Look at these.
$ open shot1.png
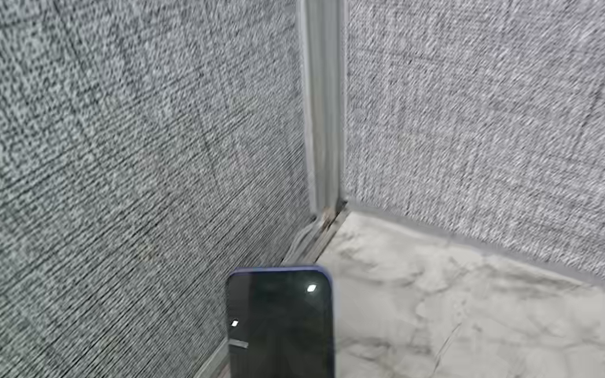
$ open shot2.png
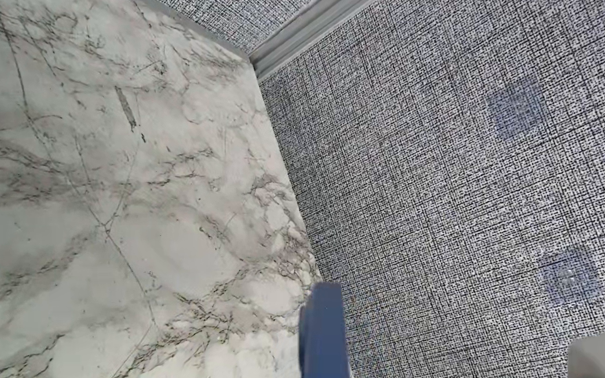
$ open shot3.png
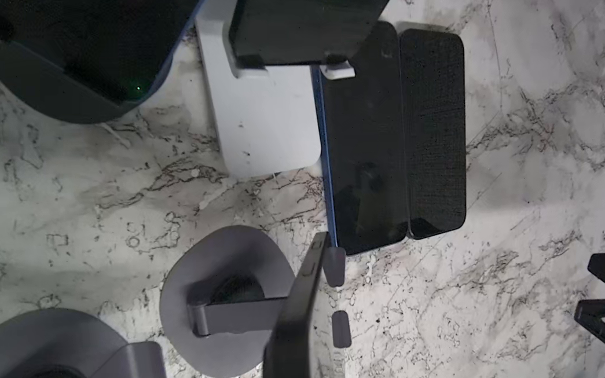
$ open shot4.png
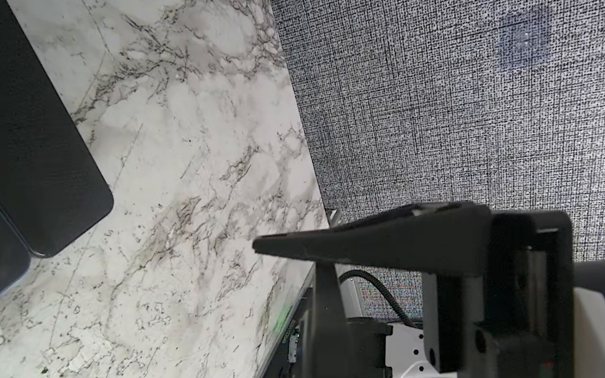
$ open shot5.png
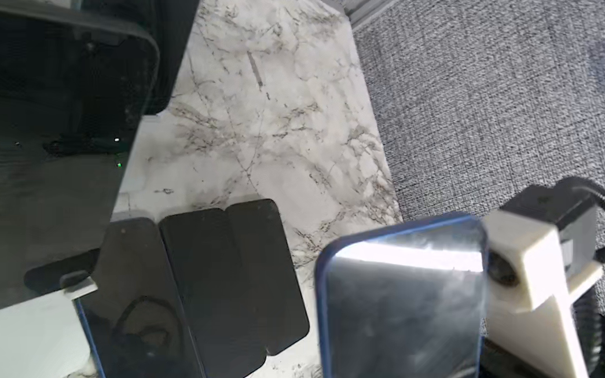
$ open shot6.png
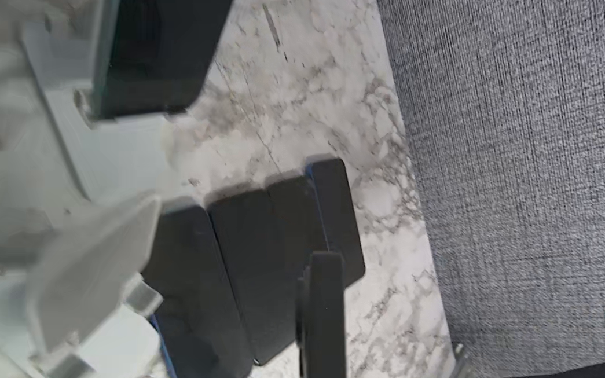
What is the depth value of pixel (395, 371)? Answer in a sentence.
From the look of it, pixel (395, 371) is 52.1 centimetres from the camera.

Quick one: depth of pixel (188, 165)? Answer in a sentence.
Along the camera's viewing axis, pixel (188, 165) is 33.5 centimetres out.

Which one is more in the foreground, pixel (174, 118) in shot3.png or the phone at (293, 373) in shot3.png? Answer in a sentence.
Of pixel (174, 118) in shot3.png and the phone at (293, 373) in shot3.png, the shallower in depth is the phone at (293, 373) in shot3.png.

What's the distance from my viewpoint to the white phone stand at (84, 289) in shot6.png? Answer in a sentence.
Relative to the camera, the white phone stand at (84, 289) in shot6.png sits at a depth of 16.3 centimetres.

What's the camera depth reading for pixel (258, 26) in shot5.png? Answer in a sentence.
From the look of it, pixel (258, 26) in shot5.png is 52.3 centimetres from the camera.

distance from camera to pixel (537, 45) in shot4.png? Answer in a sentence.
In camera coordinates, pixel (537, 45) in shot4.png has a depth of 56.9 centimetres.

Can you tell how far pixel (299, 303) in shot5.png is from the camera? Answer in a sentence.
Pixel (299, 303) in shot5.png is at a depth of 41.2 centimetres.

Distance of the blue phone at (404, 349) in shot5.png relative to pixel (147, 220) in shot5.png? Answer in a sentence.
distance from pixel (147, 220) in shot5.png to the blue phone at (404, 349) in shot5.png is roughly 24.2 centimetres

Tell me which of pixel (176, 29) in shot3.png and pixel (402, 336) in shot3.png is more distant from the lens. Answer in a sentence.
Between pixel (176, 29) in shot3.png and pixel (402, 336) in shot3.png, the more distant from the lens is pixel (402, 336) in shot3.png.

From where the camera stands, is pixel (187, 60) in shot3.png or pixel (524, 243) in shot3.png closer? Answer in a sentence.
The nearer to the camera, of pixel (187, 60) in shot3.png and pixel (524, 243) in shot3.png, is pixel (187, 60) in shot3.png.

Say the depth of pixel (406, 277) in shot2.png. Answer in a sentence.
The distance between the lens and pixel (406, 277) in shot2.png is 62.4 centimetres.

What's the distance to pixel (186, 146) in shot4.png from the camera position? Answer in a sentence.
Pixel (186, 146) in shot4.png has a depth from the camera of 39.4 centimetres.

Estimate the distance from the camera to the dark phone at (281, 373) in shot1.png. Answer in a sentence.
The distance from the camera to the dark phone at (281, 373) in shot1.png is 25.0 centimetres.

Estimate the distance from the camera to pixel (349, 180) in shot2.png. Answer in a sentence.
The camera is separated from pixel (349, 180) in shot2.png by 68.1 centimetres.

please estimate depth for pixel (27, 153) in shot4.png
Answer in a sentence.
Looking through the camera, pixel (27, 153) in shot4.png is about 25.0 centimetres away.

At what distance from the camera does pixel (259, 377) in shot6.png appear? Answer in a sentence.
The z-distance from the camera to pixel (259, 377) in shot6.png is 34.1 centimetres.

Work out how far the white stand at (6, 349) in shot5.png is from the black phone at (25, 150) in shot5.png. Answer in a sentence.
The real-world distance between the white stand at (6, 349) in shot5.png and the black phone at (25, 150) in shot5.png is approximately 14.0 centimetres.

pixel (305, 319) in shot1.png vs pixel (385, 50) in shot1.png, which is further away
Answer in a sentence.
Measured from the camera, the farther of pixel (305, 319) in shot1.png and pixel (385, 50) in shot1.png is pixel (385, 50) in shot1.png.

